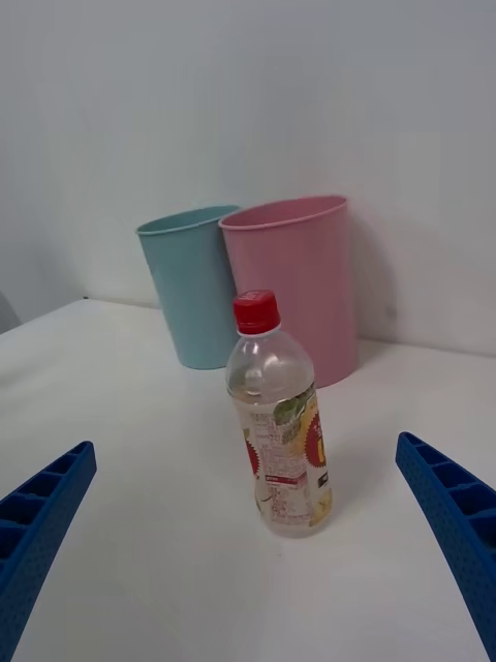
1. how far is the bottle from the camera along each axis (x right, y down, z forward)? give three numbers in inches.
(1.0, 2.4, 11.5)
